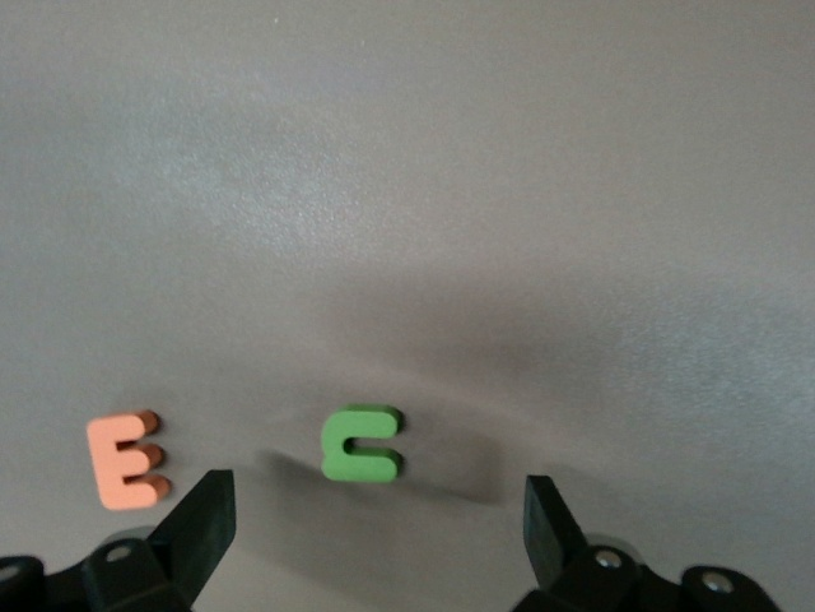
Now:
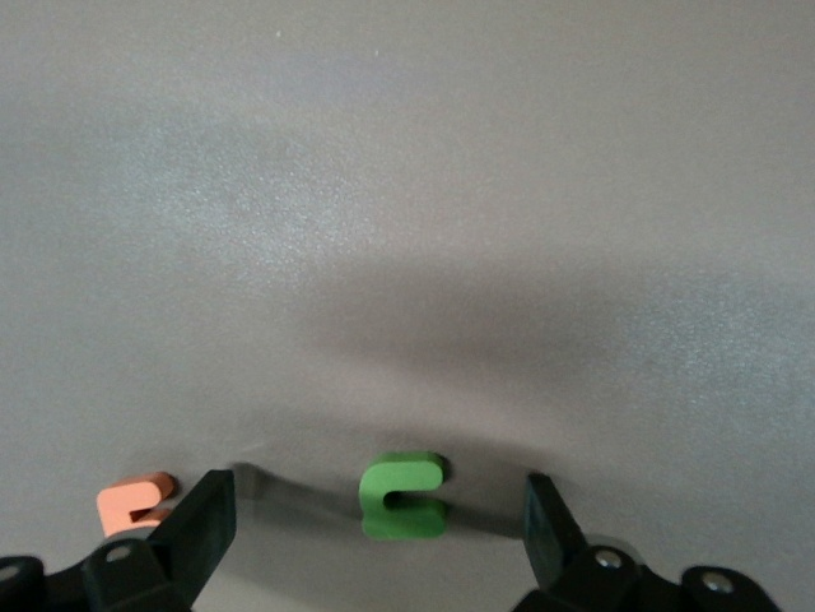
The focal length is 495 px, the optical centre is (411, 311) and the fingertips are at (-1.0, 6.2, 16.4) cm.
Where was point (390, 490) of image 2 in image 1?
[349, 436]
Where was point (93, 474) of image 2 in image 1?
[85, 407]
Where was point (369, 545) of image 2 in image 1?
[329, 484]
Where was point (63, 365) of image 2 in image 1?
[63, 306]
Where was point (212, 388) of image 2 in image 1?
[196, 336]
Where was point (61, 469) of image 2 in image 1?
[56, 402]
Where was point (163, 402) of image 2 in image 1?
[152, 346]
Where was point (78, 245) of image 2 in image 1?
[84, 199]
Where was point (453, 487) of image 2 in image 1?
[408, 439]
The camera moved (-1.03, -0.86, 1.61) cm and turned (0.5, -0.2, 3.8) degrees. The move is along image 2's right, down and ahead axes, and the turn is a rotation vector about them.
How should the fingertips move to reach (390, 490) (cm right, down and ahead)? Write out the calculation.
Same point in image 1: (349, 436)
Lens distortion: small
With the camera's turn undone = (349, 436) rotated by (-0.5, 0.2, -3.8) degrees = (359, 444)
Parallax in y = 444 - 490 = -46 px
Pixels from centre = 444 - 311 = 133 px
Depth = (focal length * move down - pixels from centre * move ahead) / parallax = (495 * (-0.86) - 133 * 1.61) / (-46) = (-425.7 - 214.13) / (-46) = -639.83 / (-46) = 13.9 cm
Right of the camera = (x - centre x) * depth / focal length = (390 - 411) * 13.9 / 495 = -0.6 cm
Down from the camera = (y - centre y) * depth / focal length = (490 - 311) * 13.9 / 495 = 5.0 cm
From the fingertips = (right, down, depth) - fingertips = (-0.6, 5.0, 13.9) - (-1.0, 6.2, 16.4) = (0.4, -1.2, -2.5) cm
Would the fingertips close on that exact spot? maybe
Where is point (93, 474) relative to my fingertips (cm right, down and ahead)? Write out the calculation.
Same point in image 1: (85, 407)
Lens distortion: small
With the camera's turn undone = (85, 407) rotated by (-0.5, 0.2, -3.8) degrees = (94, 433)
Parallax in y = 433 - 474 = -41 px
Pixels from centre = 433 - 311 = 122 px
Depth = (focal length * move down - pixels from centre * move ahead) / parallax = (495 * (-0.86) - 122 * 1.61) / (-41) = (-425.7 - 196.42) / (-41) = -622.12 / (-41) = 15.2 cm
Right of the camera ≈ -9.9 cm
Down from the camera ≈ 5.1 cm
From the fingertips = (right, down, depth) - fingertips = (-9.9, 5.1, 15.2) - (-1.0, 6.2, 16.4) = (-8.9, -1.1, -1.2) cm
Would the fingertips close on that exact spot? no
